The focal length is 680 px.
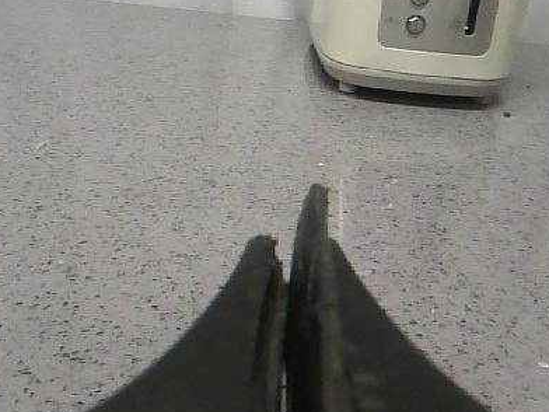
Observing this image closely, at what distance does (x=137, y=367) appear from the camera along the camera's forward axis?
0.784ft

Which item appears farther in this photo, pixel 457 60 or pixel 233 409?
pixel 457 60

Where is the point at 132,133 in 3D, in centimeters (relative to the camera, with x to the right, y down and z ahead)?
(-8.6, -4.4, 41.8)

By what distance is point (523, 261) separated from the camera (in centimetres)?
32.0

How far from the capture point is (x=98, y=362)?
24.0cm

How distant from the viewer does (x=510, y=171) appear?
0.414 metres

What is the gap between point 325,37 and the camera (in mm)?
519

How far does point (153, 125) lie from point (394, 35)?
0.185 metres

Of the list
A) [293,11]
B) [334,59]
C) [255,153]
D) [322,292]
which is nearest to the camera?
[322,292]

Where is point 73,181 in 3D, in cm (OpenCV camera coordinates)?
(-10.2, -1.3, 35.5)

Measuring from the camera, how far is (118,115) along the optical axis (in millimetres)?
442

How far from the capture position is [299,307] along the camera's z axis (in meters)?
0.113

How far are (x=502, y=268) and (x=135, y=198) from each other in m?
0.177

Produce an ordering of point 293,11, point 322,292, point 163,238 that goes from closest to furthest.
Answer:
point 322,292, point 163,238, point 293,11

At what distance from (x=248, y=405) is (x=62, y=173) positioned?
0.313 m

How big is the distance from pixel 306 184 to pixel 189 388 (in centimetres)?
30.3

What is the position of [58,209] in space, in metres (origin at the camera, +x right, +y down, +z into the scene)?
(-0.101, 0.001, 0.329)

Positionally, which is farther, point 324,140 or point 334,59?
point 334,59

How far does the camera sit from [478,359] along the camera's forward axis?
0.843ft

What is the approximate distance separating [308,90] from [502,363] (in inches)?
12.21

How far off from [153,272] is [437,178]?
18.4 cm

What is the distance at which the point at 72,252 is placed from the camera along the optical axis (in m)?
0.296

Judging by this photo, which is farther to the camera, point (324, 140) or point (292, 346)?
point (324, 140)
